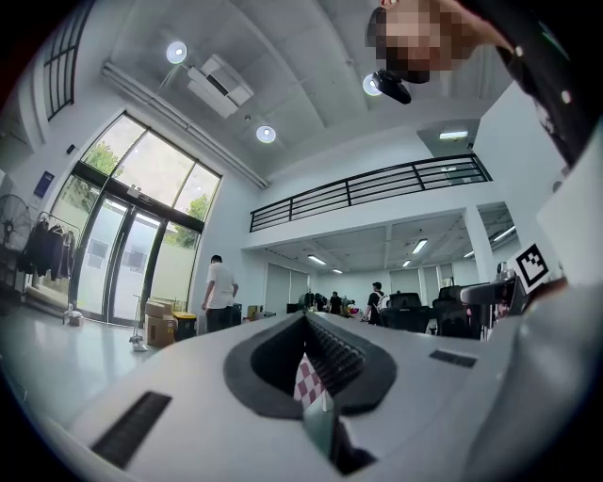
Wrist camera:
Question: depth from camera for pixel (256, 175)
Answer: roughly 427 cm

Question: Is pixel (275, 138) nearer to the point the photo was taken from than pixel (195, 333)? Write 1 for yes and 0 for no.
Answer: 0

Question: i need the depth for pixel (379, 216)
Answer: roughly 233 cm

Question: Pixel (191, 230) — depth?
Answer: roughly 301 cm

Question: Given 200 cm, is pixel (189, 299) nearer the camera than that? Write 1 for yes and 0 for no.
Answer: 0

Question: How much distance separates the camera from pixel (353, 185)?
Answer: roughly 291 cm

